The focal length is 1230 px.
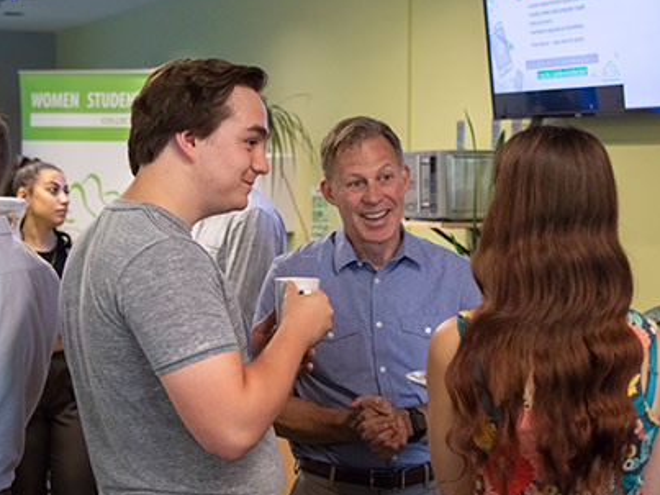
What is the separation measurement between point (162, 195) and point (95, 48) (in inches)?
335

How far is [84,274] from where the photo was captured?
1.83 m

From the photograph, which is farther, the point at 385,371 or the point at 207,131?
the point at 385,371

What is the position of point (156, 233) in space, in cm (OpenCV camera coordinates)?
(-25, -2, 177)

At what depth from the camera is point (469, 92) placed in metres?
5.42

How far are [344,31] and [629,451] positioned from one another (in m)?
4.89

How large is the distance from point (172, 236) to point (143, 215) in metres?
0.06

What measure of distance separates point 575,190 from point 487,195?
3.21 metres

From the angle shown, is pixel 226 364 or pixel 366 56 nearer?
pixel 226 364

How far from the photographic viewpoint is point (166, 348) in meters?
1.69

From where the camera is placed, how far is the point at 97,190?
6.78 meters

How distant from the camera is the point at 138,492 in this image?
1.84m

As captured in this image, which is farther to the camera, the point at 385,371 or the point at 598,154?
the point at 385,371

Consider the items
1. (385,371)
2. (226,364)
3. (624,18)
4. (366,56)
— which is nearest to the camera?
(226,364)

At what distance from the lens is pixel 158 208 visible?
71.6 inches

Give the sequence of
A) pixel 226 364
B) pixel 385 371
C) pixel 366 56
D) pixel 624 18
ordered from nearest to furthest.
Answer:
pixel 226 364 → pixel 385 371 → pixel 624 18 → pixel 366 56

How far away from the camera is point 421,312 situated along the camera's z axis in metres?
2.67

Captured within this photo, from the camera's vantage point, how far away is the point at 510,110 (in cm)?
488

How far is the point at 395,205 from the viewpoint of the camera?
268 centimetres

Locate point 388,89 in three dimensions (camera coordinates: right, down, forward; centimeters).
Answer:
(29, -78, 605)

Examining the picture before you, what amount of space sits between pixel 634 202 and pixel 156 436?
3090mm

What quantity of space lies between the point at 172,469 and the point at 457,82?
3899mm

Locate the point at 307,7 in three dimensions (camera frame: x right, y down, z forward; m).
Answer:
(-0.13, -1.33, 6.82)
